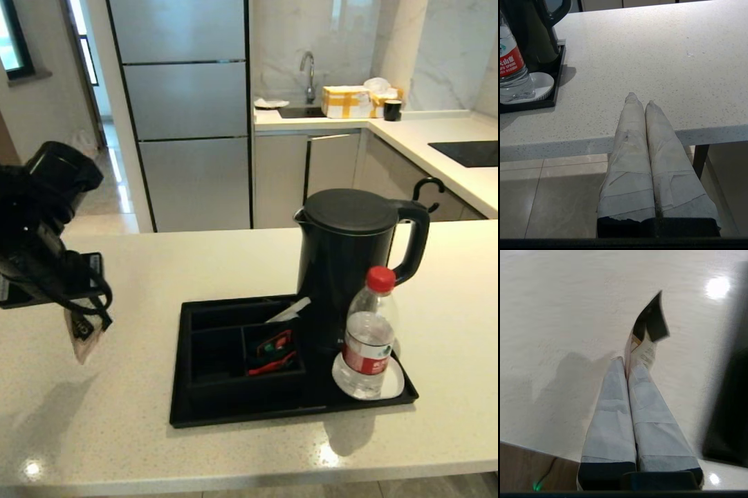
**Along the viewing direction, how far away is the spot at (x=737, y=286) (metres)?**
approximately 0.272 m

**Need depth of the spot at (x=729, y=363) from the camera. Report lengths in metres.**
approximately 0.286 m

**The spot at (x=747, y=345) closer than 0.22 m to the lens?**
nope

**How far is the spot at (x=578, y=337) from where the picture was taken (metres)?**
approximately 0.279 m

